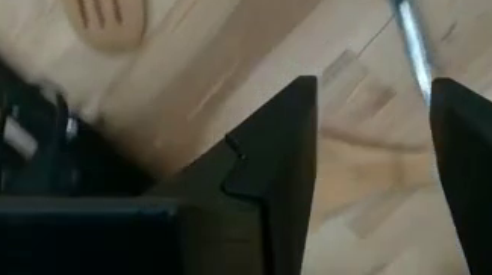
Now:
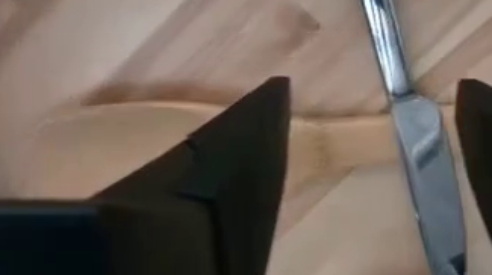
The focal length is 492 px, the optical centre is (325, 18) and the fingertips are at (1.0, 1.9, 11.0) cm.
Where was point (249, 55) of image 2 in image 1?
[353, 110]
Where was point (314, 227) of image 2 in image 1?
[393, 227]
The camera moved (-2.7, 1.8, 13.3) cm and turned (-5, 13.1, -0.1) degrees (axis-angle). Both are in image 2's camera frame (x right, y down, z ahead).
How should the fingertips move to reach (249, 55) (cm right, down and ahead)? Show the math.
In image 1: (353, 110)
Lens distortion: small
Corrected for the turn = (353, 110) rotated by (5, -13.1, 0.1) degrees = (240, 67)
Disparity in y = 67 - 55 = 12 px
Pixels from centre = 67 - 18 = 49 px
Depth = (focal length * move down - pixels from centre * move ahead) / disparity = (492 * 1.8 - 49 * 13.3) / 12 = (885.6 - 651.7) / 12 = 233.9 / 12 = 19.5 cm
Right of the camera = (x - centre x) * depth / focal length = (249 - 325) * 19.5 / 492 = -3.0 cm
Down from the camera = (y - centre y) * depth / focal length = (55 - 18) * 19.5 / 492 = 1.5 cm
Offset = (right, down, depth) - fingertips = (-3.0, 1.5, 19.5) - (1.0, 1.9, 11.0) = (-4.0, -0.4, 8.5) cm
Between the fingers? no
